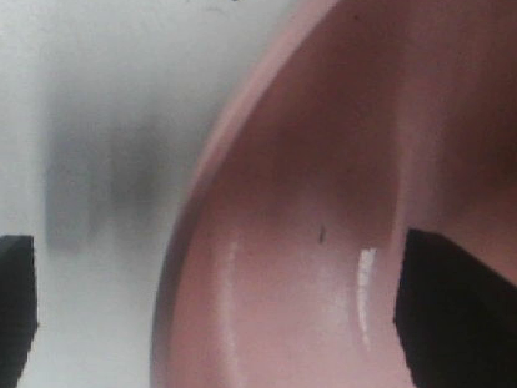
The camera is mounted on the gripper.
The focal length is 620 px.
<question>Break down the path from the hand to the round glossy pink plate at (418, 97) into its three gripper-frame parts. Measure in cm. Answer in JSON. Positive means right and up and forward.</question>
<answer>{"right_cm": 4.0, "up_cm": 3.2, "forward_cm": 1.5}</answer>
